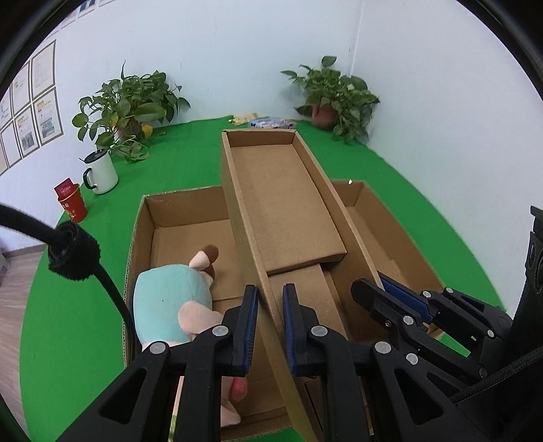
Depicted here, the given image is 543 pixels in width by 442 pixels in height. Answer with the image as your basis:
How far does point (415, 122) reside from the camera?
551 mm

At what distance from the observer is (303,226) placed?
162 millimetres

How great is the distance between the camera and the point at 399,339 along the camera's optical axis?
8.9 cm

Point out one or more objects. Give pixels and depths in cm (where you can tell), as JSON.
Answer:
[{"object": "white mug", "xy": [101, 172], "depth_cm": 38.2}, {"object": "long narrow cardboard box", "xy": [285, 204], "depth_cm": 16.8}, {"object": "larger open cardboard box", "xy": [145, 218], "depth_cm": 29.5}, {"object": "red cup", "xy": [72, 204]}, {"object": "plush pig", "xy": [166, 299], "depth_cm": 17.0}]

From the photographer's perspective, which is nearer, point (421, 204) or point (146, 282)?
point (146, 282)

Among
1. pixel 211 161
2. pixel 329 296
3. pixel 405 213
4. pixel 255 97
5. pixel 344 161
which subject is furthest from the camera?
pixel 255 97

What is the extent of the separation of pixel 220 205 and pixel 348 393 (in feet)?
1.096

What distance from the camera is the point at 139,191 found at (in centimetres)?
44.4

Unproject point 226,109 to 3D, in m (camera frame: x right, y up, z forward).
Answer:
(-0.218, 0.607, 0.850)

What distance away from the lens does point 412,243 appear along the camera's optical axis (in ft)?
0.991

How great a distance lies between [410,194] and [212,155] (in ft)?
2.155

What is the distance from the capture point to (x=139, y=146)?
605 millimetres

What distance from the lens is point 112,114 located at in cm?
48.2

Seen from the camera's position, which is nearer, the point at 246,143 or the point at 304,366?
the point at 304,366

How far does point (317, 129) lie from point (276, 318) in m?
0.971

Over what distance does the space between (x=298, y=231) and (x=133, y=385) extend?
0.470 ft

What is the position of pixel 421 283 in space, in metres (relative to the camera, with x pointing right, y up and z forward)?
(0.257, -0.082, 0.283)

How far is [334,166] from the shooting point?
0.618 meters
